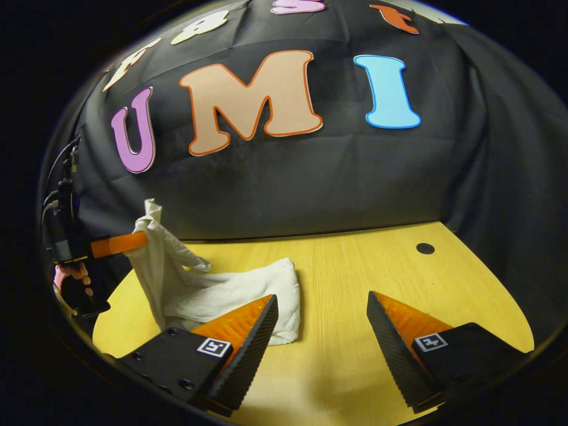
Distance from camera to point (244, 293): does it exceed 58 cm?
no

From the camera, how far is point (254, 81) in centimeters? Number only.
33.9

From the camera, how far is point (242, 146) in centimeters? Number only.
42.6

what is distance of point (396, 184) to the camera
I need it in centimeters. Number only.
43.1

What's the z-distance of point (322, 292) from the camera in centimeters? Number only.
35.4

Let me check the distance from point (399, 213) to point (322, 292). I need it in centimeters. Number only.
34.1

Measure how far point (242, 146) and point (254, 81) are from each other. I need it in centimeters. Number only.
18.9

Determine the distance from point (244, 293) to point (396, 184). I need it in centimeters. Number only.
47.5

